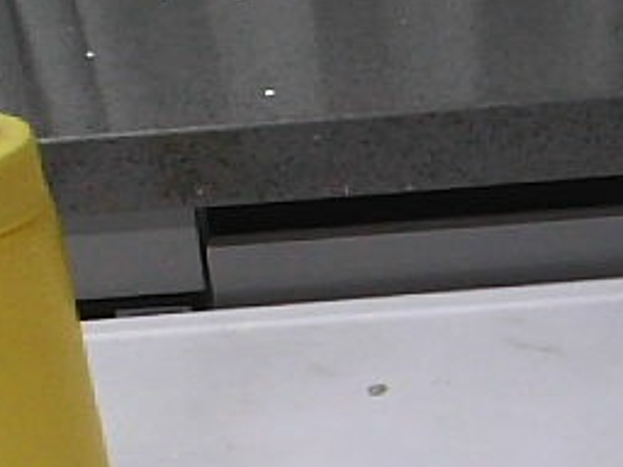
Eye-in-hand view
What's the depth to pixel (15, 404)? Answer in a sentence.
I'd estimate 33.0 centimetres.
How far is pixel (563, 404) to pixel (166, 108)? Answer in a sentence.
They're about 24.2 centimetres apart.
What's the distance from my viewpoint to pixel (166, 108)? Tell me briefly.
About 58.6 centimetres.
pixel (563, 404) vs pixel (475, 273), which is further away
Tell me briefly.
Looks like pixel (475, 273).
